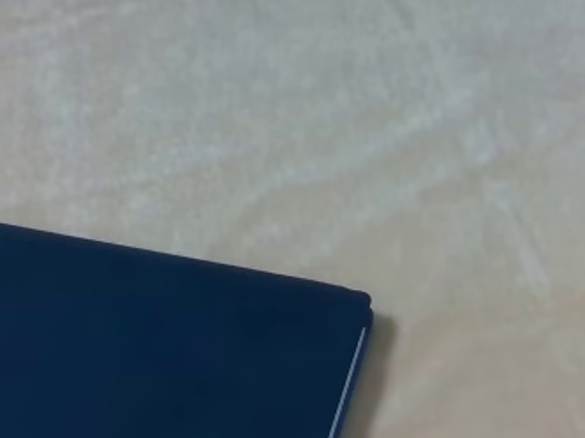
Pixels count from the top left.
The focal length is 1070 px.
The depth of the spot at pixel 545,352 is 16.6 inches.
From where the picture was taken, the spot at pixel 134,148 is about 20.3 inches away.
Going straight from the spot at pixel 545,352 to the spot at pixel 228,393 covers 4.9 inches.
In this image, the depth of the spot at pixel 66,65 is roughly 22.0 inches.
Seen from the camera, the spot at pixel 568,352 lies at a depth of 16.6 inches.
